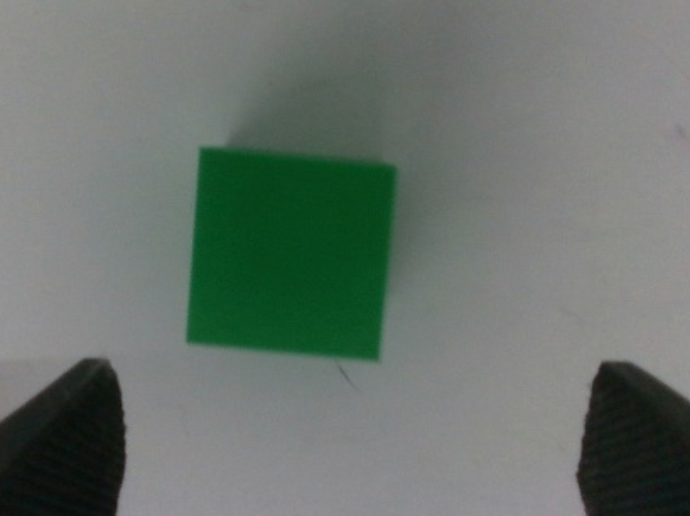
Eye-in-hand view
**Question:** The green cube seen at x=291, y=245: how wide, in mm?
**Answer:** 48 millimetres

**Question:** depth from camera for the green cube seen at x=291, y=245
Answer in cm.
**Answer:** 18.6 centimetres

